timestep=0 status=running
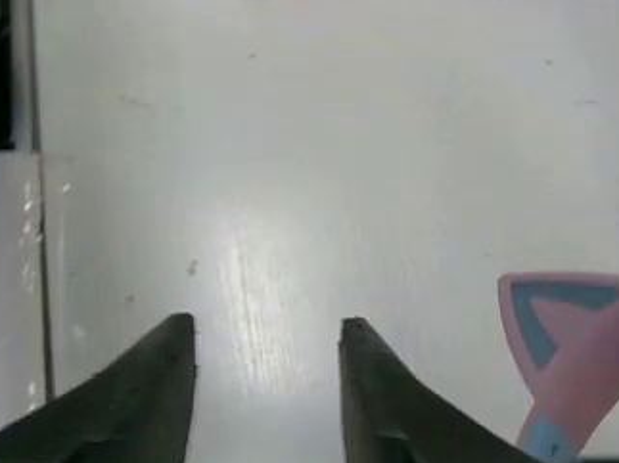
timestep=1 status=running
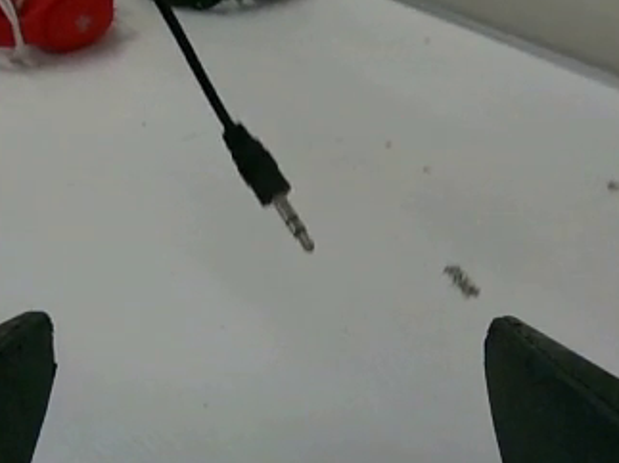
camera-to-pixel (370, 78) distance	0.665 m
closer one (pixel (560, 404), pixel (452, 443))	pixel (560, 404)
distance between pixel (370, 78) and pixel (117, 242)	0.288 m
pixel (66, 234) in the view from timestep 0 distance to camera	0.447 m
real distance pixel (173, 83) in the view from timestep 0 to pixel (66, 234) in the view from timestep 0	0.131 m
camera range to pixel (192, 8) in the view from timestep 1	0.751 m
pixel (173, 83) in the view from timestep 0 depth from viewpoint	0.509 m
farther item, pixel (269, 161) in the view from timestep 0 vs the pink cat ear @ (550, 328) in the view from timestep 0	pixel (269, 161) in the view from timestep 0
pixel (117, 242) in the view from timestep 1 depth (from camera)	0.487 m
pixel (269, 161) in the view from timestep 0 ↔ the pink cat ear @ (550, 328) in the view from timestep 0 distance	0.278 m
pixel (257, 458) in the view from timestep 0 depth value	0.396 m
